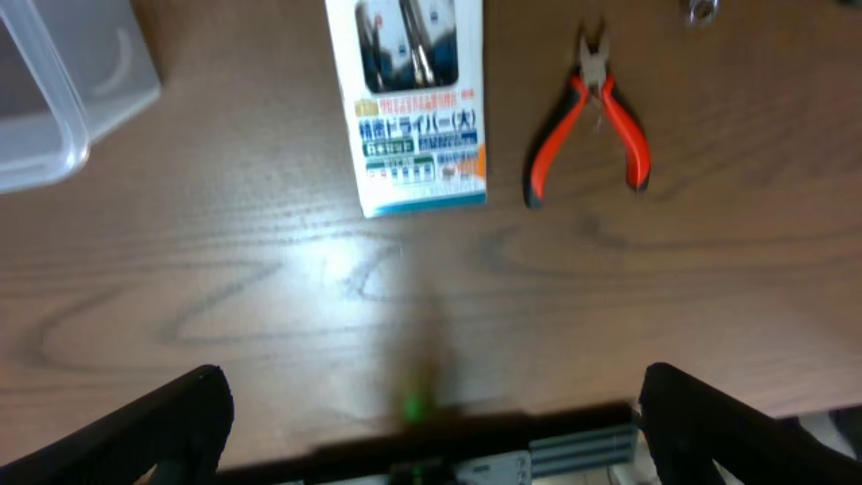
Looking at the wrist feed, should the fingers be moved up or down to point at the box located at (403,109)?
Per the wrist feed, pointing the jaws at the box needs a move up.
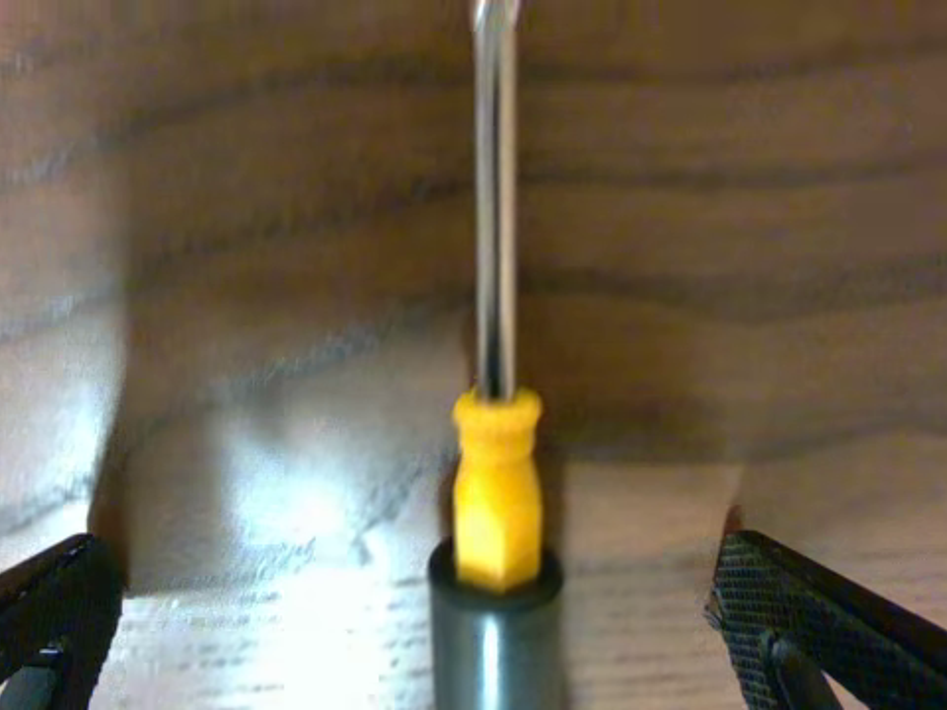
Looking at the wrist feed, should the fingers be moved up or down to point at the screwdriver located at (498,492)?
Per the wrist feed, pointing the jaws at the screwdriver located at (498,492) needs a move up.
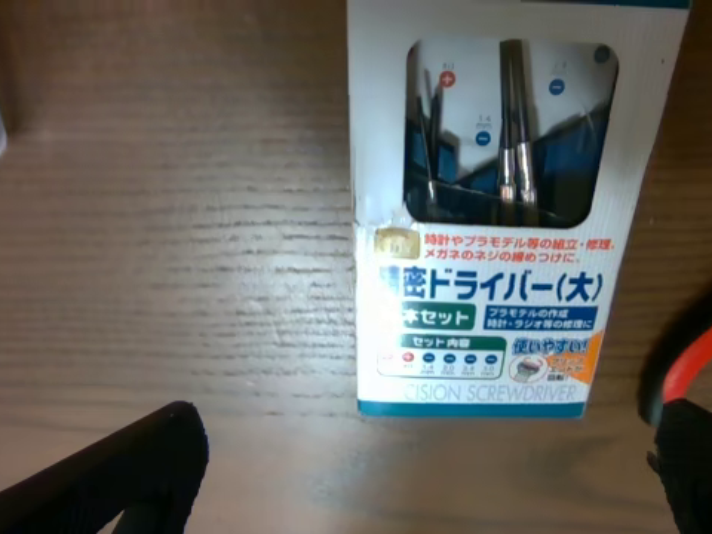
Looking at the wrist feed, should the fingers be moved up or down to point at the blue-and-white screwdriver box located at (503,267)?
Per the wrist feed, pointing the jaws at the blue-and-white screwdriver box located at (503,267) needs a move up.
